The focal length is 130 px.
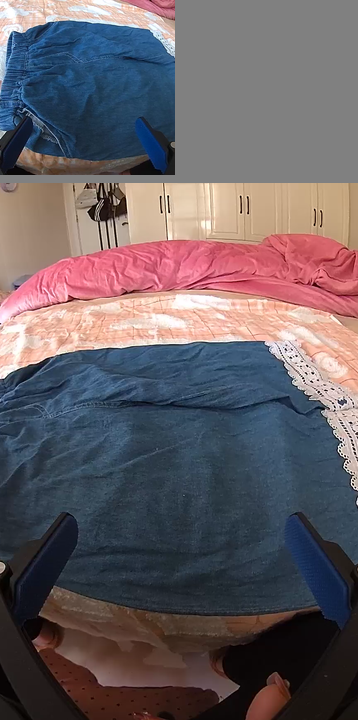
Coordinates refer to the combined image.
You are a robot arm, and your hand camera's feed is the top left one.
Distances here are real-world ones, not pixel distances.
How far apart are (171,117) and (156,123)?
0.04 metres

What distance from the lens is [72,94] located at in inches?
7.40

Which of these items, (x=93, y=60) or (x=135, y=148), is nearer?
(x=135, y=148)

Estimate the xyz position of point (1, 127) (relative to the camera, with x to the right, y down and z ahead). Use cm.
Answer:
(-11.8, 5.7, 13.9)

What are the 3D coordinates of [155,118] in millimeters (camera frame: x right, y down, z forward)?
(120, 56, 195)

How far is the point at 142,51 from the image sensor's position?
262 millimetres

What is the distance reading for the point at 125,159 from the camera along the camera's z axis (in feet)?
0.62

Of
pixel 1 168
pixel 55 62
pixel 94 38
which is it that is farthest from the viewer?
pixel 94 38

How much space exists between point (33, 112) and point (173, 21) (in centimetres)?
112.1

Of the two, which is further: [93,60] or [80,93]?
[93,60]

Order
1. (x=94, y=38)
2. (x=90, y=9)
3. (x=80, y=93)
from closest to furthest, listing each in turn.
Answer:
(x=80, y=93)
(x=94, y=38)
(x=90, y=9)

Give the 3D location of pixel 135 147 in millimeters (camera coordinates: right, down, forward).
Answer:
(75, 94, 171)

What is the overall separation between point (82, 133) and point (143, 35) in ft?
1.20

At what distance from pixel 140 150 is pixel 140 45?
27.7 cm

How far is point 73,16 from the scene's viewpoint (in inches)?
15.08

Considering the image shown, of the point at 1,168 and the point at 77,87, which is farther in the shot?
the point at 77,87

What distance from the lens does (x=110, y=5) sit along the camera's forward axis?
52.1 centimetres

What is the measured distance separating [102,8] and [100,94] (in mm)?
460

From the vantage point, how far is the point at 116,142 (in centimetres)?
16.8

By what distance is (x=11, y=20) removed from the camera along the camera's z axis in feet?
1.02

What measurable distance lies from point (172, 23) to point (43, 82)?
95.4 cm

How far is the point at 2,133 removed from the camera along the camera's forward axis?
14.6 cm

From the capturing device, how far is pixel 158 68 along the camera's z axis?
0.27 metres
